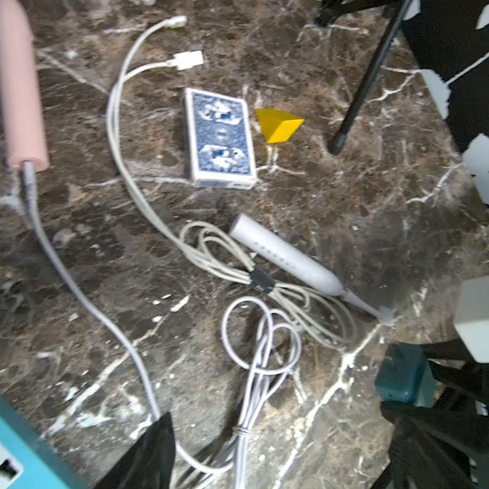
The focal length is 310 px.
gripper tip distance to the stand leg near (335, 145) ... 0.359 metres
gripper tip distance to the yellow block ... 0.301 metres
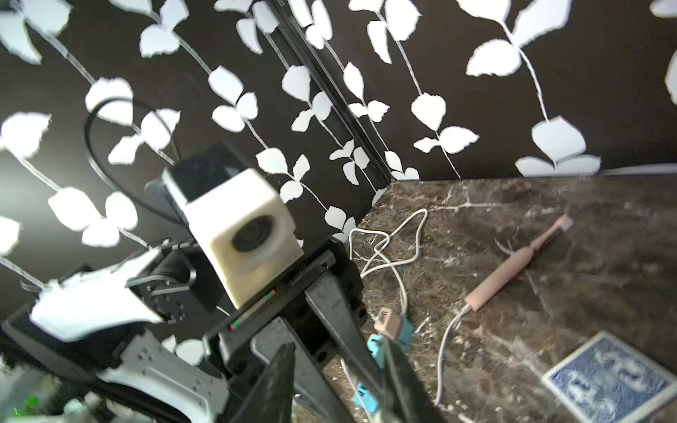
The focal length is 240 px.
gripper tip distance to the toothbrush handle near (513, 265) ... 0.430 metres
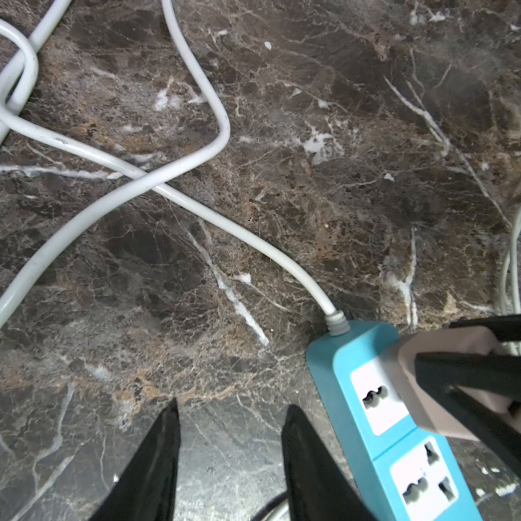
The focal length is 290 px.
gripper tip distance to the teal power strip ... 0.123 metres
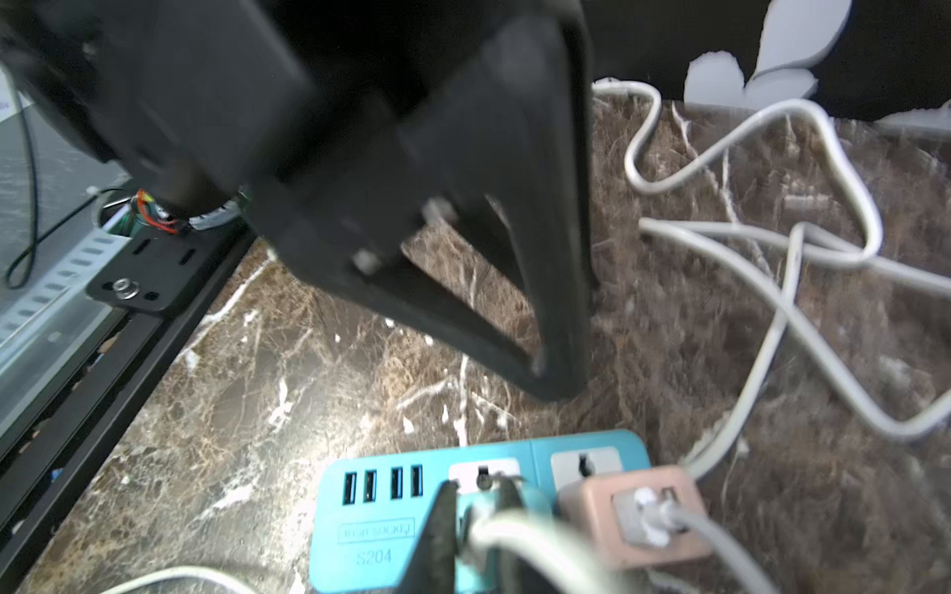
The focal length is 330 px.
gripper tip distance to the blue power strip ... 0.082 metres
